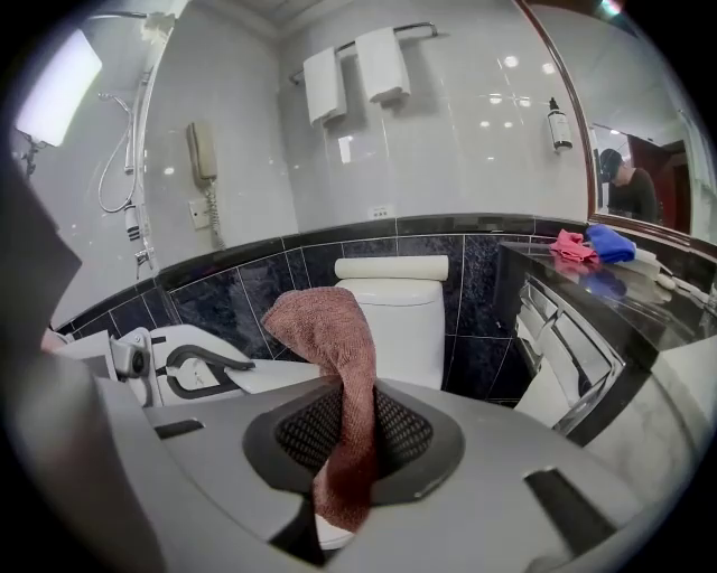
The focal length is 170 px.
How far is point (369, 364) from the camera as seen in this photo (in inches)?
3.79

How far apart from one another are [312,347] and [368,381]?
1.66 inches

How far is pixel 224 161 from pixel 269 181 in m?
0.20

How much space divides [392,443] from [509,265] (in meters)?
0.55

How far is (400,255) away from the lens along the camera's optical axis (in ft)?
1.99

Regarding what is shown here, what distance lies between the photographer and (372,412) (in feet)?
0.29

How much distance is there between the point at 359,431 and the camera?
84 mm

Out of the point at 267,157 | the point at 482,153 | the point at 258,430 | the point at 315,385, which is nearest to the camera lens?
the point at 258,430

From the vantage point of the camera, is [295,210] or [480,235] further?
[295,210]

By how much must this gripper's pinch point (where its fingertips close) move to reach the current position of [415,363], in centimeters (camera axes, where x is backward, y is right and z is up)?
(-39.6, 18.1, -17.9)

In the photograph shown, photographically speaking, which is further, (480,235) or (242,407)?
(480,235)

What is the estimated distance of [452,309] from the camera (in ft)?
1.98

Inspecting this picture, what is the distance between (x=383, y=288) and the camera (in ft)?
1.68

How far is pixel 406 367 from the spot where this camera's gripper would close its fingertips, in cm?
47.9

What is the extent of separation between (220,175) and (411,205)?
64.9 cm

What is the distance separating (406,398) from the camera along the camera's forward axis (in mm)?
75

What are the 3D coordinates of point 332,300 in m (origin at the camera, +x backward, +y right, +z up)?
(-0.112, -0.019, -0.007)

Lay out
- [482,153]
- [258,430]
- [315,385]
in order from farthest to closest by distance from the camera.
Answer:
[482,153]
[315,385]
[258,430]

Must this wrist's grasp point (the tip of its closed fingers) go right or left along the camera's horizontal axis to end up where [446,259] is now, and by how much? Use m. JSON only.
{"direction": "right", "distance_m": 0.276}

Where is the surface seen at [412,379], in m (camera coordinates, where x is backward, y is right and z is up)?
(-0.508, 0.172, -0.295)

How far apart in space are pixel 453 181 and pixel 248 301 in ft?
2.62

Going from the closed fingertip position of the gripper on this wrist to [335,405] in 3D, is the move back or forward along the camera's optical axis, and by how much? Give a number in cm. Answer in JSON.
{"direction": "back", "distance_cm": 1.9}

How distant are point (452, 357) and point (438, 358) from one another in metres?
0.24

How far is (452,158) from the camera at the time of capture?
1.341 feet

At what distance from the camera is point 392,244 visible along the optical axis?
601 millimetres

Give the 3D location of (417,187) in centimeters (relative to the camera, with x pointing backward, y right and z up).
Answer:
(-49.0, 18.6, 34.0)

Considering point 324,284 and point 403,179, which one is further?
point 324,284
